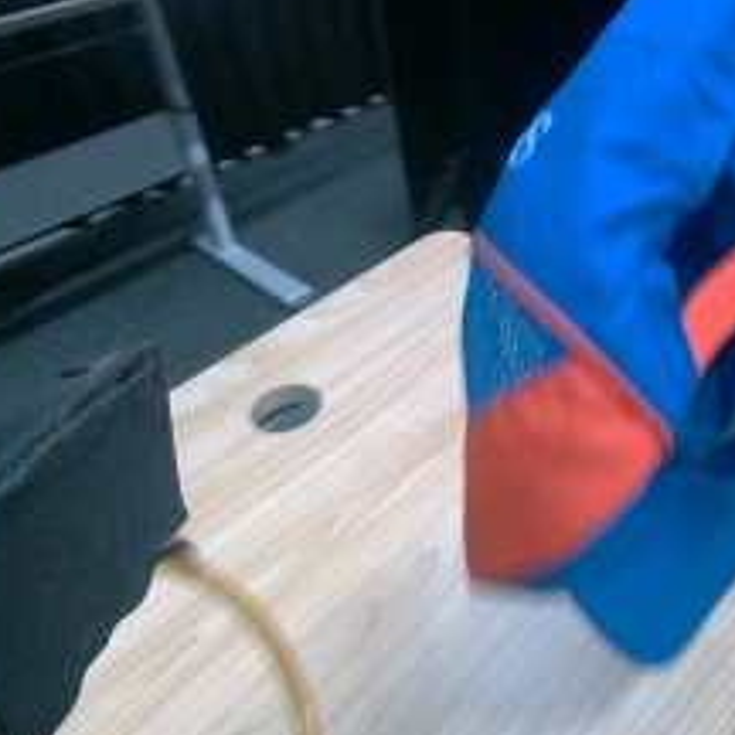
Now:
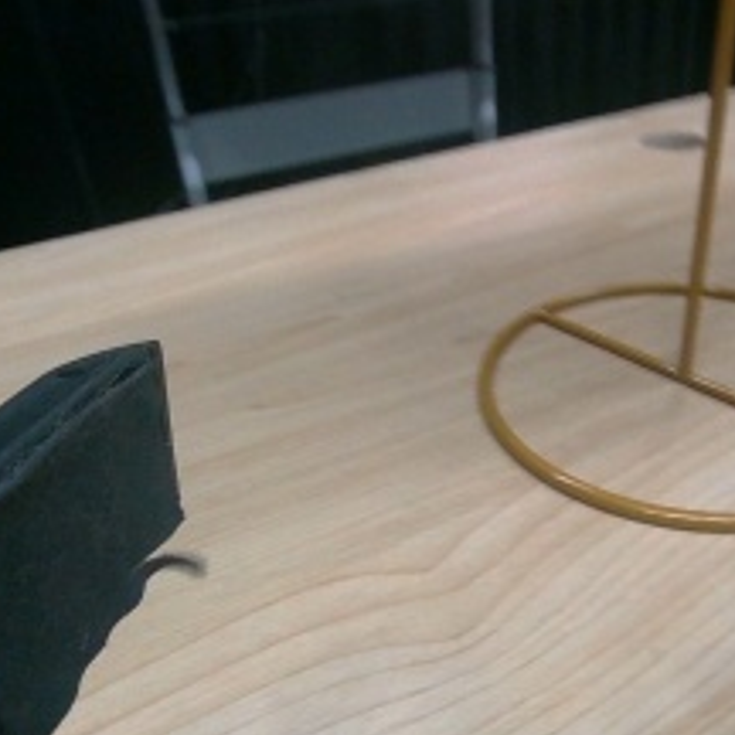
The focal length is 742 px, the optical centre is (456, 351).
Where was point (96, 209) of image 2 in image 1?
out of view
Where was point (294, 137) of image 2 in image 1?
out of view
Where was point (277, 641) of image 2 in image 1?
out of view
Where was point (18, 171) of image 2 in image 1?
out of view
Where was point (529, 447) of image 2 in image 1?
out of view
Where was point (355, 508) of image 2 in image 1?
out of view
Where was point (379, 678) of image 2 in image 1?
out of view
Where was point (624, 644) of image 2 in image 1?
out of view
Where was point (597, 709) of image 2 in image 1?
out of view
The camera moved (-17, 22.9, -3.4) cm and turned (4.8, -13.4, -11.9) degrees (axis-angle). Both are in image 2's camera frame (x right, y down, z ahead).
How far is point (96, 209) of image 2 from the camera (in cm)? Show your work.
Same point in image 1: out of view, so can't triangulate
Depth by eye ≈ 151.3 cm
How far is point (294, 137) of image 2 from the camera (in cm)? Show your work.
Same point in image 1: out of view, so can't triangulate
Depth by eye ≈ 174.2 cm
